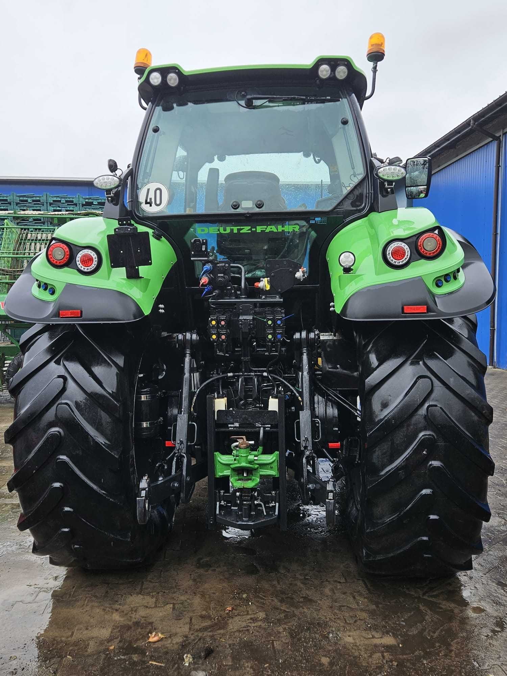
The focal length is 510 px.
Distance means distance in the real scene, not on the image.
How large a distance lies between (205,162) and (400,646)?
2659mm

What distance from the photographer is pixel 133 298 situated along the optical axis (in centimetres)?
233

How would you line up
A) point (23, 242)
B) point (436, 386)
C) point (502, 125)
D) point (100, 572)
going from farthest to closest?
point (502, 125) → point (23, 242) → point (100, 572) → point (436, 386)

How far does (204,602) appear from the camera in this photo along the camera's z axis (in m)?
2.40

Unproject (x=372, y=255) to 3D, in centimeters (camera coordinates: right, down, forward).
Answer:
(56, -39, 237)

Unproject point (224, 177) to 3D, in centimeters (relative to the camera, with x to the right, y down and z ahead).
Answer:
(-17, -95, 300)

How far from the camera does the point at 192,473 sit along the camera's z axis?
2.63 m

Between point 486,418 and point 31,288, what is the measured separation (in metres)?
2.18

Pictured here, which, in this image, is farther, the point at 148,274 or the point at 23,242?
the point at 23,242

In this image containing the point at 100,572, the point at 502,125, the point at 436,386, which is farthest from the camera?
the point at 502,125

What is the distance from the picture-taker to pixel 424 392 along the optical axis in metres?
2.21

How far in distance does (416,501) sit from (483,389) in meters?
0.58

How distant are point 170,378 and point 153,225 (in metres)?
0.89

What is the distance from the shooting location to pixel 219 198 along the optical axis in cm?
296

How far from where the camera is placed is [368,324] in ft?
7.95

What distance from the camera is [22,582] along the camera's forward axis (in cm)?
264

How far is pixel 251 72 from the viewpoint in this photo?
2.88 meters

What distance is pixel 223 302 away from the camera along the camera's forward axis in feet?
8.91

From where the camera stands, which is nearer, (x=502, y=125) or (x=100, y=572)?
(x=100, y=572)

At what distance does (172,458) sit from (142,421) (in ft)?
0.93

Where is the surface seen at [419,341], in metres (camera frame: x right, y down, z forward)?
(0.75, 0.01, 2.30)

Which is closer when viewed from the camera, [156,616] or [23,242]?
[156,616]

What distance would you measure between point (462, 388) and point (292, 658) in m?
1.32
